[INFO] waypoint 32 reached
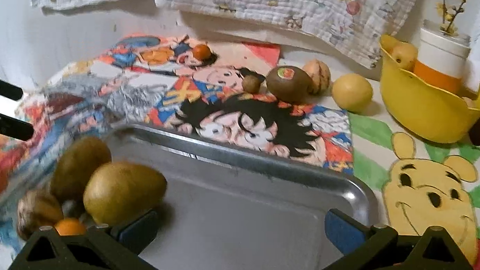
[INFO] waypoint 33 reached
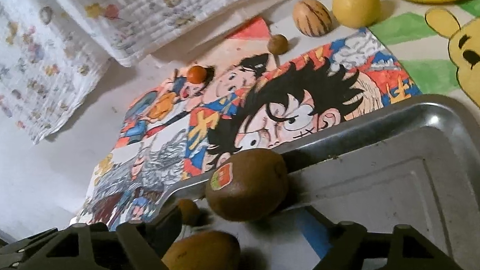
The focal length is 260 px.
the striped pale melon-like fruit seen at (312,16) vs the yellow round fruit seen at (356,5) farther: The striped pale melon-like fruit
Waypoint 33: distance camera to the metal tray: 14 centimeters
